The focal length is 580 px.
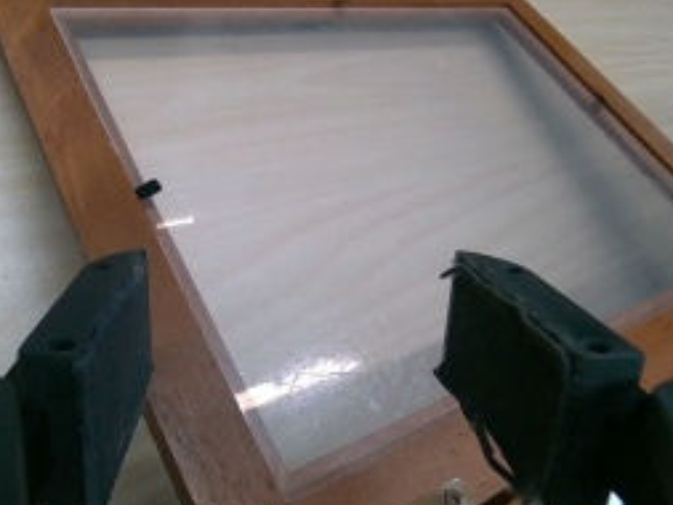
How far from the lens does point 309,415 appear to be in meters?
0.170

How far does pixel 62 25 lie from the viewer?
16.7 cm

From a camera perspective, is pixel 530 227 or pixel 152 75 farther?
pixel 530 227

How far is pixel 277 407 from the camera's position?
16.6 centimetres

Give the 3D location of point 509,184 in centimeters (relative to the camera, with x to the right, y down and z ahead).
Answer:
(7.5, -3.0, 27.0)

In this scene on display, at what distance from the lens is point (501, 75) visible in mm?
307

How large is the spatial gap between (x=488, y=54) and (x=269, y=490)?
0.264 metres

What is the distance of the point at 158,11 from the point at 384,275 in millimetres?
122

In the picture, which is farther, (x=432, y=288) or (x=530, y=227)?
(x=530, y=227)

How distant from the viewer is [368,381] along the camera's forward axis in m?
0.186

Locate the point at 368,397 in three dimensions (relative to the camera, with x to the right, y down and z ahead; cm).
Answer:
(0.9, 4.5, 18.3)

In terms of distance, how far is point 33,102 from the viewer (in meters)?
0.142

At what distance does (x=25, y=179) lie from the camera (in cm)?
15.6

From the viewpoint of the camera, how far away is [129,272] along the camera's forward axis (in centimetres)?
8.4

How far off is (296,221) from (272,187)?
0.049 ft

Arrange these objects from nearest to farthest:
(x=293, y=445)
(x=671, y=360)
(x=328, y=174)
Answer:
(x=293, y=445) → (x=671, y=360) → (x=328, y=174)

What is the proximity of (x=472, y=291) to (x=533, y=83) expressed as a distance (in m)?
0.259

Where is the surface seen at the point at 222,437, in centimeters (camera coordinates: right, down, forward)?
(-2.3, 3.7, 11.1)

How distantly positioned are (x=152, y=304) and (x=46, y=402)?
2.36 inches

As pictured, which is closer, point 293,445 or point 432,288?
point 293,445

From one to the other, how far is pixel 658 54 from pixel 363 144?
0.280 metres

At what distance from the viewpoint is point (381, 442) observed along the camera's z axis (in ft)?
0.418

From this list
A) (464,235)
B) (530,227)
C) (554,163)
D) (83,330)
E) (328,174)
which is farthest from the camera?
(554,163)
